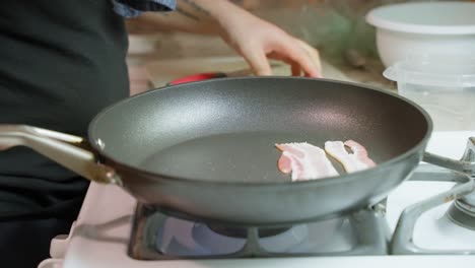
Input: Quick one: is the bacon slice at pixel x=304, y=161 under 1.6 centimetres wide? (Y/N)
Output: N
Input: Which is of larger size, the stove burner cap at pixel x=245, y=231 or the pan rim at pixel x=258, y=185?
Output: pan rim
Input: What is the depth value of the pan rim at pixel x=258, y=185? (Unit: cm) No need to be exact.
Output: 73
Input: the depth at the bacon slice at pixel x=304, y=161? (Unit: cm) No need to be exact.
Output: 89
